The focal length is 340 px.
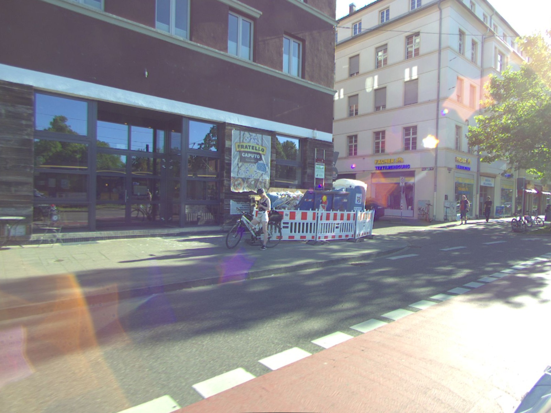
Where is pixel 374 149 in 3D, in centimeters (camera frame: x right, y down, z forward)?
(828, -455, 2830)

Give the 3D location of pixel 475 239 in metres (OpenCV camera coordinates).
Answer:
(7.91, 1.27, 13.44)

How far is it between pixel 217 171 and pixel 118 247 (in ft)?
16.0

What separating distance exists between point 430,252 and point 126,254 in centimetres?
858

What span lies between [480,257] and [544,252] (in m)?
2.87

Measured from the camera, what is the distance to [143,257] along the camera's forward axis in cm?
782

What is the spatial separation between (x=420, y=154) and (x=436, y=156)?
1149mm

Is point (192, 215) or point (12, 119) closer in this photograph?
point (12, 119)

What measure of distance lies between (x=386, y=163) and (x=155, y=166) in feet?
64.0

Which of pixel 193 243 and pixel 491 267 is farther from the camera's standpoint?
pixel 193 243

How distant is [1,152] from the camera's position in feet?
27.5

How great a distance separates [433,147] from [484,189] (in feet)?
34.4

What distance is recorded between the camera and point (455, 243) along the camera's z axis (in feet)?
41.1

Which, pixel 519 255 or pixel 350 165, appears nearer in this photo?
pixel 519 255

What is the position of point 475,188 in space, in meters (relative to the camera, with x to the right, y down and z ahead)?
(15.74, -1.40, 26.65)

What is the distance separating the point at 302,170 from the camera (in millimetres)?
15186

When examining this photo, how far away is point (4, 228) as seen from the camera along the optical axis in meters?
8.47

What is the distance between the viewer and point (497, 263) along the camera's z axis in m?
8.53

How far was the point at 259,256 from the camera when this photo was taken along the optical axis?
8424 mm

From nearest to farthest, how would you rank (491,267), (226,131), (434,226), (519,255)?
(491,267) → (519,255) → (226,131) → (434,226)

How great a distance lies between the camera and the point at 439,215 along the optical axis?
23.9 metres

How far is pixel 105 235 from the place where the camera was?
9879mm

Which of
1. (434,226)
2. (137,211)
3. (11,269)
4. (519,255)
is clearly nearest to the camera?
(11,269)
